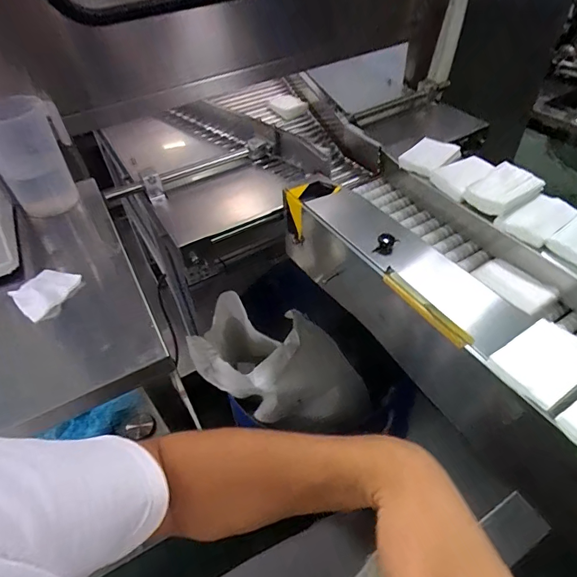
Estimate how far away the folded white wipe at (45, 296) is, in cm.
58.4
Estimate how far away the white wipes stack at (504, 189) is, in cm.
64.1
